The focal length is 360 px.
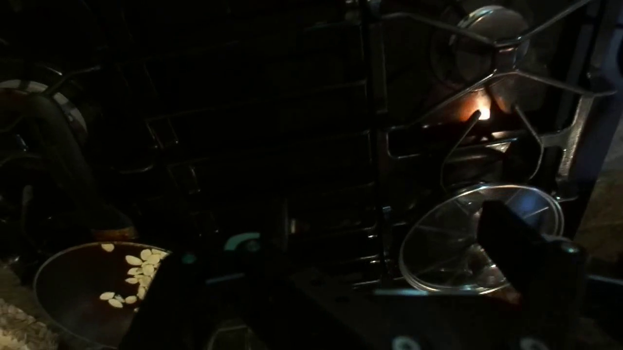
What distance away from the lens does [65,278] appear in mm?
377

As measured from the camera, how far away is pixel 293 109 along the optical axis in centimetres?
35.7

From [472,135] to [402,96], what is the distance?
95mm

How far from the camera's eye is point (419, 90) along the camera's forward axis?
360 mm

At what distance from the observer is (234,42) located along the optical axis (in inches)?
12.39

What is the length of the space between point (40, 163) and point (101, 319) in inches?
8.00

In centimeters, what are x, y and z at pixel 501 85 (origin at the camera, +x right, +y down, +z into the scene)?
(19.2, -9.3, 36.6)

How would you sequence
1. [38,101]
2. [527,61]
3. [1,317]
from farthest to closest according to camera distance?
[1,317]
[527,61]
[38,101]

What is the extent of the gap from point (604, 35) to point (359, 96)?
0.770 ft

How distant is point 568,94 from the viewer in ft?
1.21

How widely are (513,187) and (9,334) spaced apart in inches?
27.62

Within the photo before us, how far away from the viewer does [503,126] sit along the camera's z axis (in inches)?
15.30

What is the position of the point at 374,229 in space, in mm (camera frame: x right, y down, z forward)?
(75, 66, 445)

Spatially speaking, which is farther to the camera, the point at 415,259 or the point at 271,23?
the point at 415,259

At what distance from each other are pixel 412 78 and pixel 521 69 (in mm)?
94

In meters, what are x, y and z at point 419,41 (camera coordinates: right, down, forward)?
(0.098, -0.126, 0.332)

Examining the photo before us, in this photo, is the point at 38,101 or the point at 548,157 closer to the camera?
the point at 38,101

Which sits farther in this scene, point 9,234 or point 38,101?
point 9,234

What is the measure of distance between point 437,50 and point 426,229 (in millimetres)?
201

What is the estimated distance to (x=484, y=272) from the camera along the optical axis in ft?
1.57

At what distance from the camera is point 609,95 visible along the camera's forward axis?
348 mm

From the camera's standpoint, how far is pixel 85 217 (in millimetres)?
311

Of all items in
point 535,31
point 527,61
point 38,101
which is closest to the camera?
point 38,101
